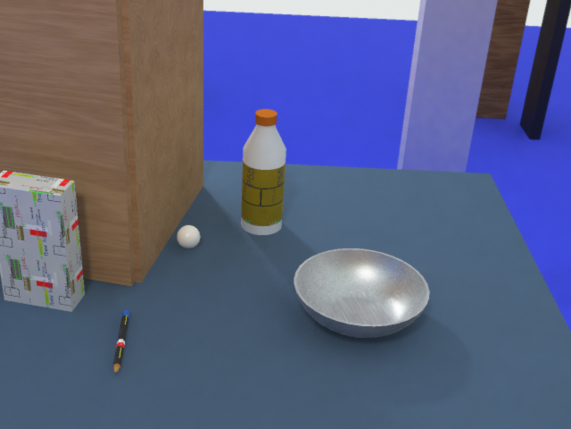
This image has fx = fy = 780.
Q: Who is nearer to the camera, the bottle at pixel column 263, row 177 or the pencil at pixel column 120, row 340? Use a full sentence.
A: Of the bottle at pixel column 263, row 177 and the pencil at pixel column 120, row 340, the shallower in depth is the pencil.
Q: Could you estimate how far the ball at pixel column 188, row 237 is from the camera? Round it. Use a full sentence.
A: The ball at pixel column 188, row 237 lies at roughly 42 in from the camera.
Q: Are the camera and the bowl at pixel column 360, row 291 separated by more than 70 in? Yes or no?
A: No.
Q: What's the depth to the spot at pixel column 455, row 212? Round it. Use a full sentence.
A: Seen from the camera, the spot at pixel column 455, row 212 lies at a depth of 48 in.
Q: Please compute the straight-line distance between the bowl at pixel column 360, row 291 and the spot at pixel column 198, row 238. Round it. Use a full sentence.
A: As the crow flies, the bowl at pixel column 360, row 291 to the spot at pixel column 198, row 238 is 9 in.
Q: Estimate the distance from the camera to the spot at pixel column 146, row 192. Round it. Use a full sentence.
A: In this image, the depth of the spot at pixel column 146, row 192 is roughly 38 in.
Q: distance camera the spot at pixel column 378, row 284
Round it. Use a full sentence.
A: From where the picture was taken, the spot at pixel column 378, row 284 is about 40 in away.
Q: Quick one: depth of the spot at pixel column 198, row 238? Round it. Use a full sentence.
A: The distance between the camera and the spot at pixel column 198, row 238 comes out to 42 in.
